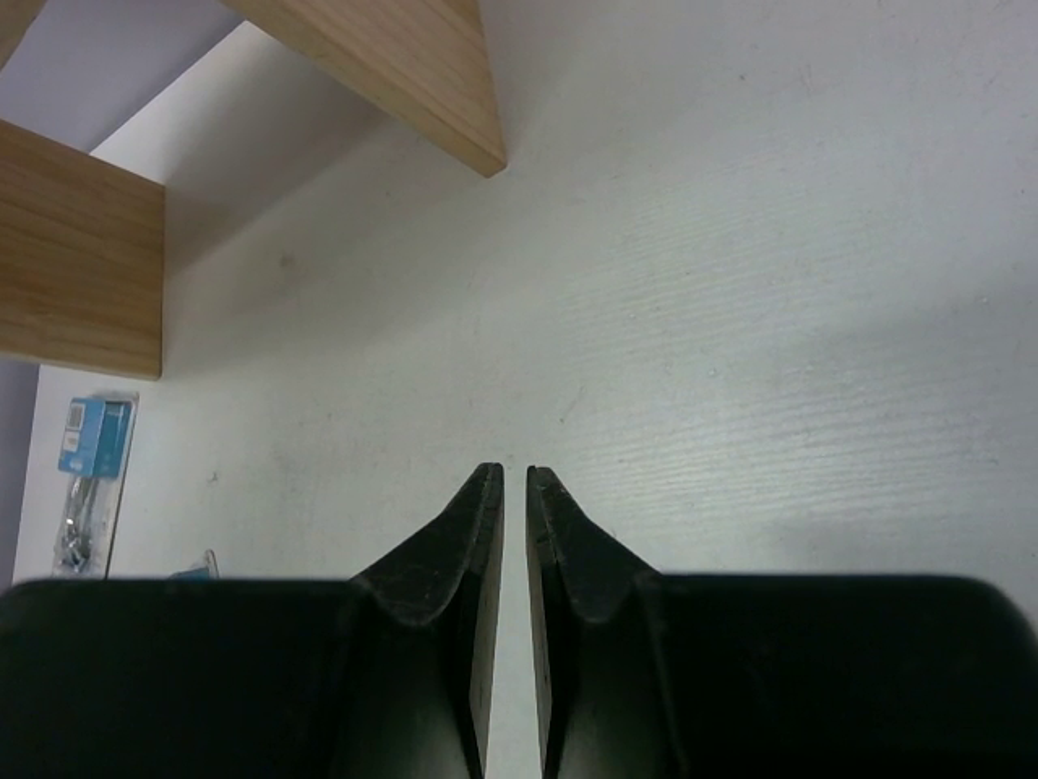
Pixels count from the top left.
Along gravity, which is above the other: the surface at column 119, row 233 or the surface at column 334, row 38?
surface at column 334, row 38
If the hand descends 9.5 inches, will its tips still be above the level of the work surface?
no
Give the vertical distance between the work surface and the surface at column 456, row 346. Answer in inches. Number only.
0.0
